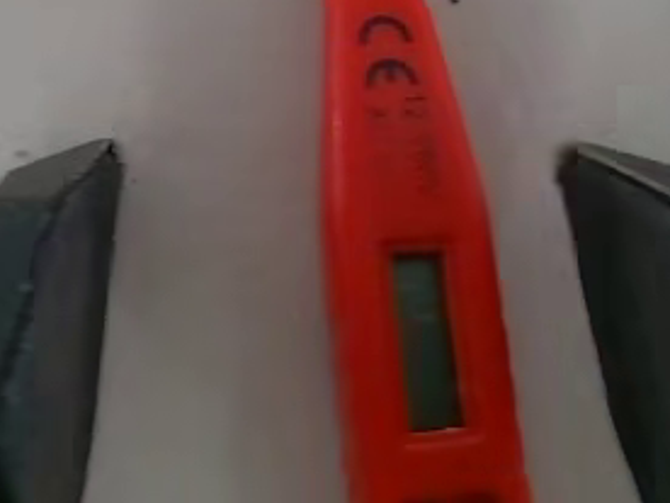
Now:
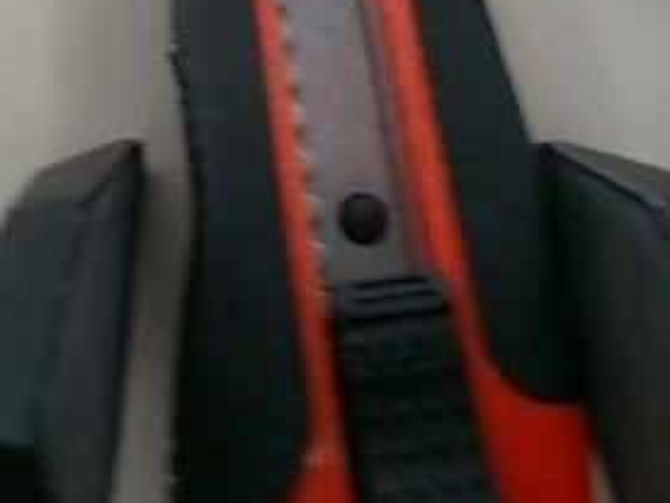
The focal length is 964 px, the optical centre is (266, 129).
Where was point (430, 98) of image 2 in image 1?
out of view
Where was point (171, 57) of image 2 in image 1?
out of view
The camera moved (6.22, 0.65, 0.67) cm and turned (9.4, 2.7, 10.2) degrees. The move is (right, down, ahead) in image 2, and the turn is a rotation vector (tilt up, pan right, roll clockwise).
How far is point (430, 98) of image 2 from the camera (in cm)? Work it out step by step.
In image 1: out of view, so can't triangulate
Estimated depth ≈ 9.3 cm
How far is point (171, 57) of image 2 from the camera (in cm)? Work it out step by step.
In image 1: out of view, so can't triangulate
Estimated depth ≈ 10.2 cm
